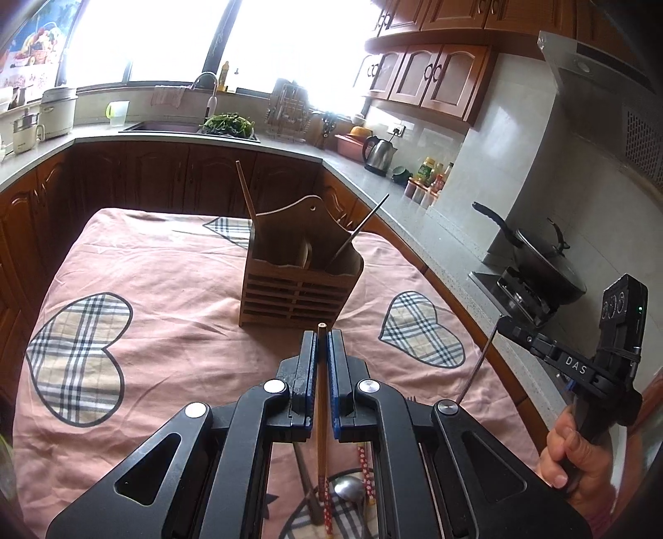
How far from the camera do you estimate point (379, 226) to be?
878mm

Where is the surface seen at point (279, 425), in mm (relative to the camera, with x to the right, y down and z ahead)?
(-11, 44, 63)

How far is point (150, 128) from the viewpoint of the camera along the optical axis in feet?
3.694

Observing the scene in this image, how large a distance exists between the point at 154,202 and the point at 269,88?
3.933 feet

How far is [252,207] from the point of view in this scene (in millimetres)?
298

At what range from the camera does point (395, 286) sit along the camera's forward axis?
0.564 m

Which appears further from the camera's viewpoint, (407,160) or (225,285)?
(407,160)

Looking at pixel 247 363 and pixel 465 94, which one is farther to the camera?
pixel 465 94

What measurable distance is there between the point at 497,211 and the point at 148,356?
1036 mm

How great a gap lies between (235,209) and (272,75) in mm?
1137

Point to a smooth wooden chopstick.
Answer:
[321,414]

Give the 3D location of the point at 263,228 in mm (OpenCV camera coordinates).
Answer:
(-74, -57, 330)

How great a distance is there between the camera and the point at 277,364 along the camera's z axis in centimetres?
31.9

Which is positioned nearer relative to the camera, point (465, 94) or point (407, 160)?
point (465, 94)

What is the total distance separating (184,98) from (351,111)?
132.5 centimetres

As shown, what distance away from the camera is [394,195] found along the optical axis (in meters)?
1.111

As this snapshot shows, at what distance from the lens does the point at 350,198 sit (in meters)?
1.058

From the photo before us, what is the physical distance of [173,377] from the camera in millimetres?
246
